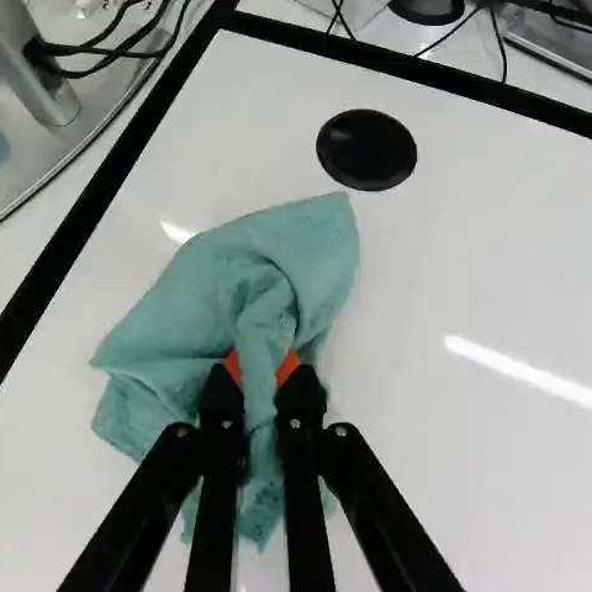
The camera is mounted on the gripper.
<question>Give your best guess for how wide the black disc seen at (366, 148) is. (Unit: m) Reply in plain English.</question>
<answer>The real-world width of the black disc seen at (366, 148) is close to 0.089 metres.</answer>
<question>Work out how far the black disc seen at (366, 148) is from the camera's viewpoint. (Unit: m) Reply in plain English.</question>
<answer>Looking through the camera, the black disc seen at (366, 148) is about 0.261 metres away.</answer>
